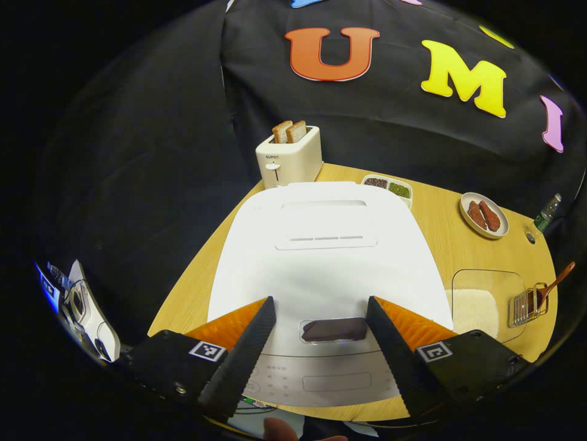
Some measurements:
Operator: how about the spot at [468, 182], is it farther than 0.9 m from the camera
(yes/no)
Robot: no
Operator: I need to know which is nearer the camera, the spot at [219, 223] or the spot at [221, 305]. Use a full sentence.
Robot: Between the spot at [219, 223] and the spot at [221, 305], the lens is nearest to the spot at [221, 305].
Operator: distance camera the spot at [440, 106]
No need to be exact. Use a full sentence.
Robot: Seen from the camera, the spot at [440, 106] lies at a depth of 0.37 m.
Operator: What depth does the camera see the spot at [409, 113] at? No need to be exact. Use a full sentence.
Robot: The spot at [409, 113] lies at roughly 0.44 m from the camera.
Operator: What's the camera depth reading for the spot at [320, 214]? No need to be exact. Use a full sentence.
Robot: The spot at [320, 214] is at a depth of 0.22 m.
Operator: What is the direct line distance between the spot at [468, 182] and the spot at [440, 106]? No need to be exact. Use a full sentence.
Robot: The vector from the spot at [468, 182] to the spot at [440, 106] has a length of 0.35 m.
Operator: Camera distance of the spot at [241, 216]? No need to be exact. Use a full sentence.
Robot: The spot at [241, 216] has a depth from the camera of 0.23 m.
